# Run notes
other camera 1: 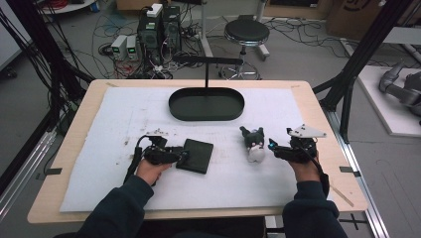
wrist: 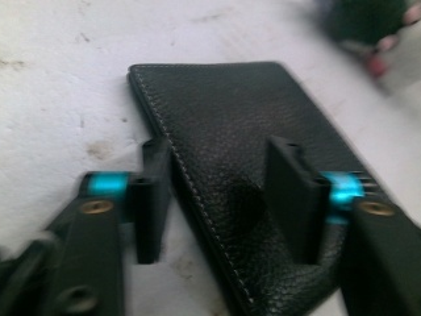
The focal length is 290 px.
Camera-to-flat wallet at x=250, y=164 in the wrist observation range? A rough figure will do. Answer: 11 cm
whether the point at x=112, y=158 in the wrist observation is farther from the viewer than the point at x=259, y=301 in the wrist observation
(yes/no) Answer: yes
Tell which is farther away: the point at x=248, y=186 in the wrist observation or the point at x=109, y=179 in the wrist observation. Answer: the point at x=248, y=186 in the wrist observation
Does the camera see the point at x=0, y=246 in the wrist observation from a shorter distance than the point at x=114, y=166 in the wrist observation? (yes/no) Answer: yes
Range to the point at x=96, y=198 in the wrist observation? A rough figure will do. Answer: 7 cm
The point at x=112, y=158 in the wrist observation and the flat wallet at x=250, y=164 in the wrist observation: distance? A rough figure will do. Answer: 5 cm
